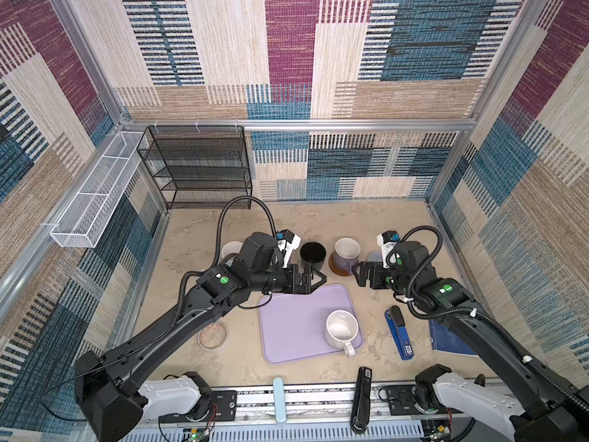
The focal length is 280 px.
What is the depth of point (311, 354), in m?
0.830
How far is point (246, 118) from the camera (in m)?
0.955
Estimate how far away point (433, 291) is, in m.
0.540
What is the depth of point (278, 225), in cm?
114.9
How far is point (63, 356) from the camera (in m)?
0.708
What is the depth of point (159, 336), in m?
0.437
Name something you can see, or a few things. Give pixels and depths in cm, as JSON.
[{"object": "white speckled mug", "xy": [342, 326], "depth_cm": 86.6}, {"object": "black mug", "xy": [310, 249], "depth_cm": 94.2}, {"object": "clear glass petri dish", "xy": [214, 338], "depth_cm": 86.4}, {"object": "white wire mesh basket", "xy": [82, 223], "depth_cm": 71.2}, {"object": "black wire shelf rack", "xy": [193, 167], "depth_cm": 111.4}, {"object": "blue black stapler", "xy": [396, 323], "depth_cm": 84.8}]
